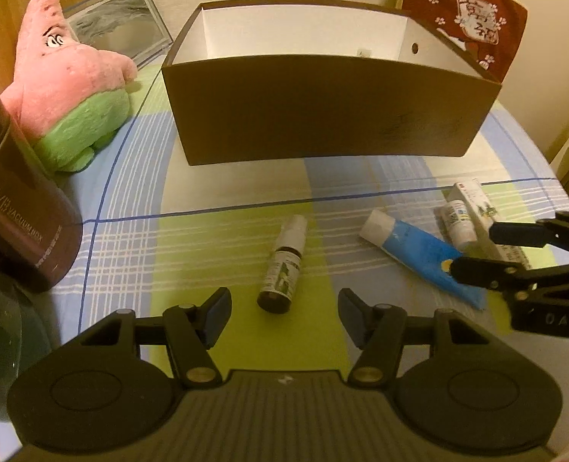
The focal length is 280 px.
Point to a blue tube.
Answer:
(415, 249)

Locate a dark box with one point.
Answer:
[331,112]

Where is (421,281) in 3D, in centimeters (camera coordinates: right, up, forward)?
(11.9, -4.4, 22.5)

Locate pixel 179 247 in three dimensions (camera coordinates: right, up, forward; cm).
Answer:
(-9.2, -1.5, 23.7)

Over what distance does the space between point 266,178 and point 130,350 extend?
23.2 centimetres

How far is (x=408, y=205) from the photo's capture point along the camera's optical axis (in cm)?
26.9

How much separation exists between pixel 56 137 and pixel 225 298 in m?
0.262

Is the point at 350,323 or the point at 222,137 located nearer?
the point at 350,323

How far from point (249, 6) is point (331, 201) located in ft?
1.063

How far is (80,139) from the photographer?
9.59 inches

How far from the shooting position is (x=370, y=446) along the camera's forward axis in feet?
0.128

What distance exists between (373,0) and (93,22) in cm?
56.0

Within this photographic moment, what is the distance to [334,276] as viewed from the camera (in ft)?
0.745

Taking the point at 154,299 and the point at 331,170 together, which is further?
the point at 331,170

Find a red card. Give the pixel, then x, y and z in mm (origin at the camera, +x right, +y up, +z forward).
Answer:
[468,24], at (317, 352, 312)

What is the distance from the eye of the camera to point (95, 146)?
28.9cm

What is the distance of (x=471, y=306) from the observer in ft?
0.689

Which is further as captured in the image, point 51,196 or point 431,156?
point 431,156

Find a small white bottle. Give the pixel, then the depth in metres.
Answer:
[457,225], 0.230 metres

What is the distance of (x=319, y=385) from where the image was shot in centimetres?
5.8

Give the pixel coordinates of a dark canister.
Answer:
(22, 211)

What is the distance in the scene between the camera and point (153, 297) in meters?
0.211

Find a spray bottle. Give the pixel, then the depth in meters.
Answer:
(283, 267), 0.206 meters
